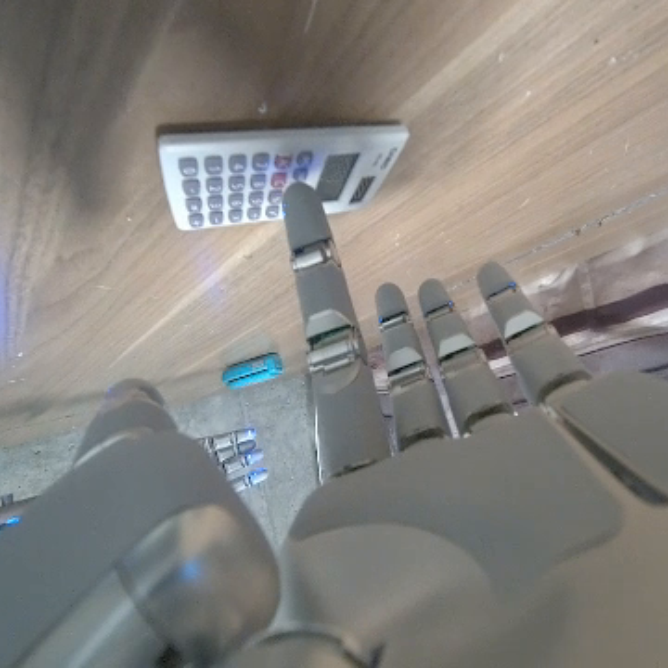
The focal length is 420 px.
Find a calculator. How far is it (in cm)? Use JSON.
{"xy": [229, 169], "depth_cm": 14.3}
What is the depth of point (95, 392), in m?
0.512
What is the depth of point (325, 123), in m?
0.146
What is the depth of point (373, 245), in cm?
29.0
